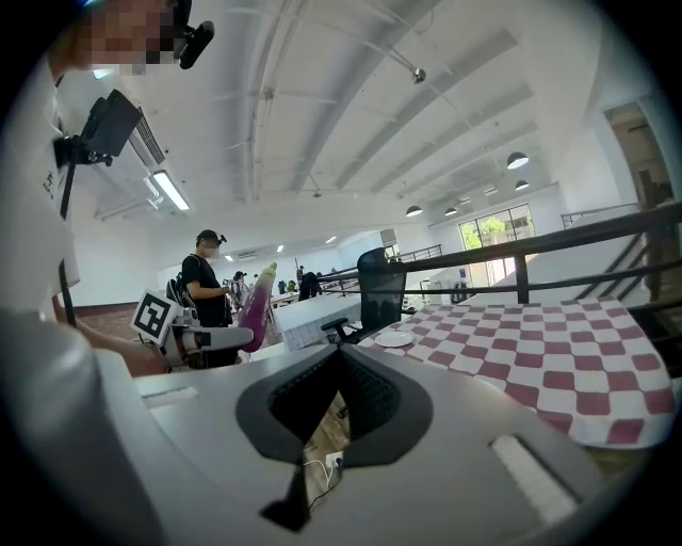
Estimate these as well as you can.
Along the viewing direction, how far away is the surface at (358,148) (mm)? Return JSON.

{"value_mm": 3340}

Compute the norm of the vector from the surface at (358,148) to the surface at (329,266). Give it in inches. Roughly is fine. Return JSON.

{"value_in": 147}

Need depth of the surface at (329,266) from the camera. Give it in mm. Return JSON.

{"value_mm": 5703}

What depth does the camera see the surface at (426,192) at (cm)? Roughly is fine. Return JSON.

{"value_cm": 534}

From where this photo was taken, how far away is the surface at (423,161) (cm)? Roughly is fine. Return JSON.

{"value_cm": 369}

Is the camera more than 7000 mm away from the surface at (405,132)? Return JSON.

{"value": false}

